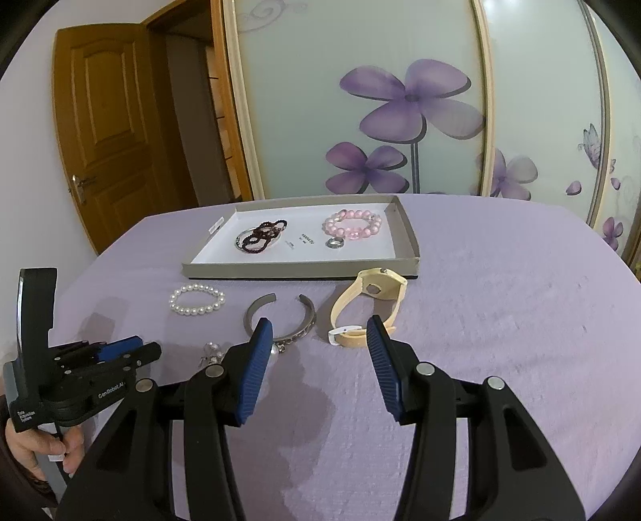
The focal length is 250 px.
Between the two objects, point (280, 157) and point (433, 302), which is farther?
point (280, 157)

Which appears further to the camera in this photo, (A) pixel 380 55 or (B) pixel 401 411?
(A) pixel 380 55

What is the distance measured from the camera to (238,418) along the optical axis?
0.061 meters

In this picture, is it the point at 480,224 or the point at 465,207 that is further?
the point at 465,207

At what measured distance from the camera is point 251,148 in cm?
75.5

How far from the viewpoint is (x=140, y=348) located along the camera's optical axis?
0.172 meters

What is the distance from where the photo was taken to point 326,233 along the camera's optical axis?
361 mm

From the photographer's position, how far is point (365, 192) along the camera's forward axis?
813 millimetres

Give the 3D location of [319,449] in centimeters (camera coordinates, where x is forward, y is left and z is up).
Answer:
(12.9, 0.0, -12.5)

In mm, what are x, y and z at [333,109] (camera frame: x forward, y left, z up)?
(664, -42, 468)

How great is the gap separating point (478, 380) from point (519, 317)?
3.66 inches

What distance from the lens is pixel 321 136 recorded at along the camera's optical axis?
2.370 feet

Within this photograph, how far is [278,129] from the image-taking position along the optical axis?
28.44 inches

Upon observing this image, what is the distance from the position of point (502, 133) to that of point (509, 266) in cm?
70.2

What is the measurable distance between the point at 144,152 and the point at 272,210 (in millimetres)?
1455

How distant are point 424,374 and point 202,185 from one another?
2411mm

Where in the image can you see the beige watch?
(366, 310)

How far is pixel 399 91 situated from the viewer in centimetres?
59.7
